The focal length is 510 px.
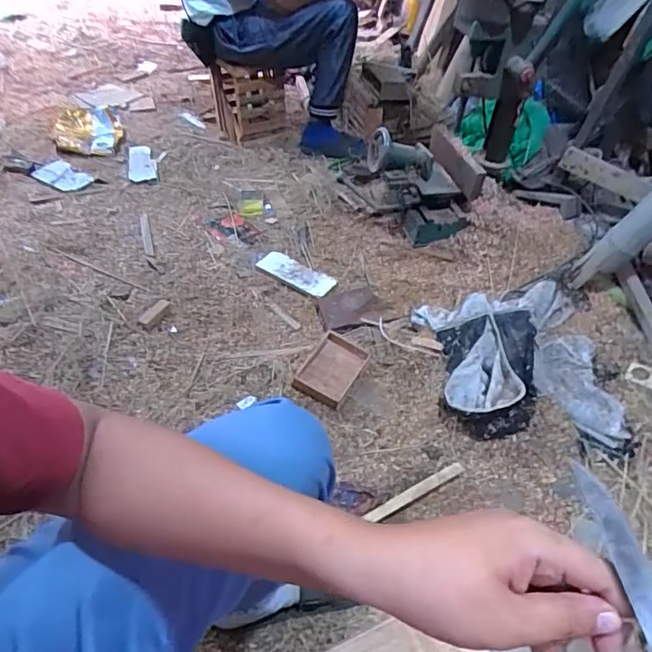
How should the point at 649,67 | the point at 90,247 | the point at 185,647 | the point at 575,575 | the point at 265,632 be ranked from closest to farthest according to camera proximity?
the point at 575,575 < the point at 185,647 < the point at 265,632 < the point at 90,247 < the point at 649,67

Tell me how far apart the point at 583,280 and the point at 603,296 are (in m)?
0.103

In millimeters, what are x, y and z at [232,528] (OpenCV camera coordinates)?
(-59, 127, 318)

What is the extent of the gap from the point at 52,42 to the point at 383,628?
8.611 feet

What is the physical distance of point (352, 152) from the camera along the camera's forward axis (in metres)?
1.742

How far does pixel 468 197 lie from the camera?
1.343 metres

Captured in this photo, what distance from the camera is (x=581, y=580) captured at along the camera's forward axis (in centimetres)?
26.9

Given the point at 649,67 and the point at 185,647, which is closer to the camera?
the point at 185,647

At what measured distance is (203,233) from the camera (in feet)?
4.804

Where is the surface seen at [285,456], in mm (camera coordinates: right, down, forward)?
(-37, 117, 454)

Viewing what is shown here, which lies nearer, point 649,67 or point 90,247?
point 90,247

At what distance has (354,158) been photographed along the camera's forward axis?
5.676 ft

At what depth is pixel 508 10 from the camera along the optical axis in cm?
106.6

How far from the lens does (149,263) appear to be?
1.340 meters

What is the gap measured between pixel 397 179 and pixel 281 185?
480 mm

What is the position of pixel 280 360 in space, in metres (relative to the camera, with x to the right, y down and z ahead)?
(-0.103, 0.078, 1.141)

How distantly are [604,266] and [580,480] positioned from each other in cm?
109.6

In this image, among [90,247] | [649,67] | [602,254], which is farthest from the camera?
[649,67]

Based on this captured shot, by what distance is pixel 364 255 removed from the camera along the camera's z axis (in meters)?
1.411

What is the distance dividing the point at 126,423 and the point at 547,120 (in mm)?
1757

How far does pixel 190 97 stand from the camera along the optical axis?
2.044 meters

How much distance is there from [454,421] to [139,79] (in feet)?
6.313

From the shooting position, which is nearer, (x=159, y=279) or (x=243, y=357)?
(x=243, y=357)
